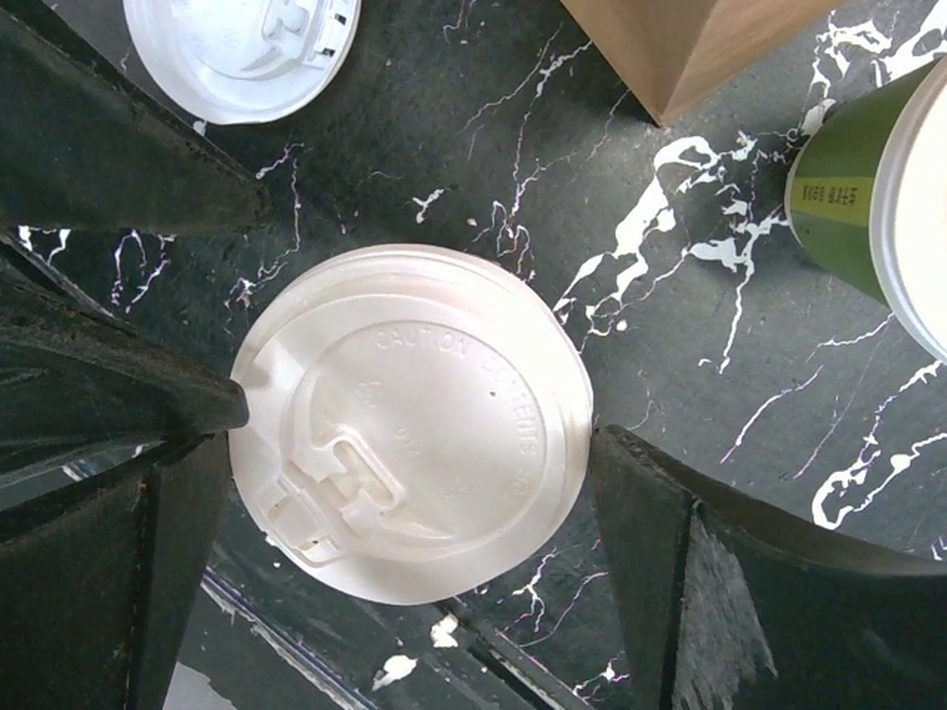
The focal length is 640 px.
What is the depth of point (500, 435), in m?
0.142
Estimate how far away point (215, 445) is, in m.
0.139
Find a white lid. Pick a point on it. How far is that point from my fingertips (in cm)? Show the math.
Where the fingertips would meet: at (405, 437), depth: about 14.9 cm
White lid: at (409, 450), depth: about 14.7 cm
Forward = object depth - fingertip depth = 14.7 - 14.9 = -0.2 cm
Right of the fingertips: about 0.1 cm
Down from the fingertips: about 0.3 cm
Distance = sqrt(forward^2 + right^2 + down^2) = sqrt((-0.2)^2 + 0.1^2 + 0.3^2) = 0.4 cm
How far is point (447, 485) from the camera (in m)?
0.148
